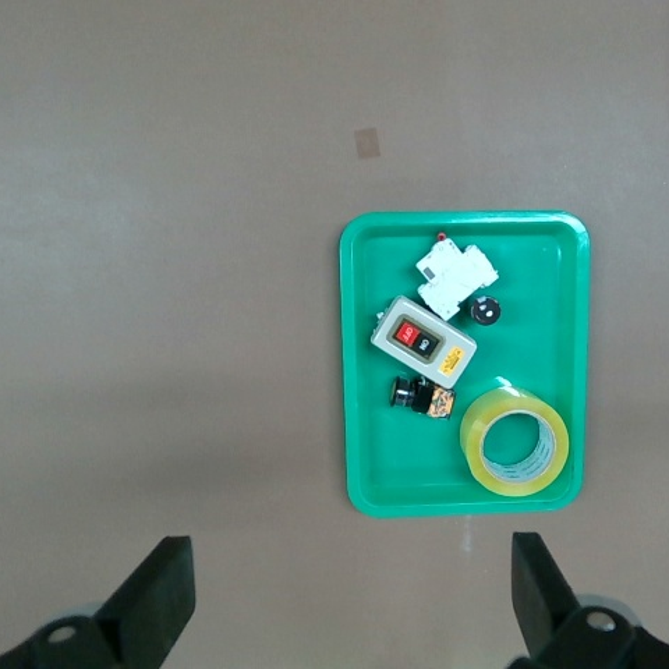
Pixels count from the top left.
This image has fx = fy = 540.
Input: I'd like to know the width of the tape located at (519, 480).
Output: Around 10.8 cm
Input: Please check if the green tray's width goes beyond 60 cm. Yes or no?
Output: No
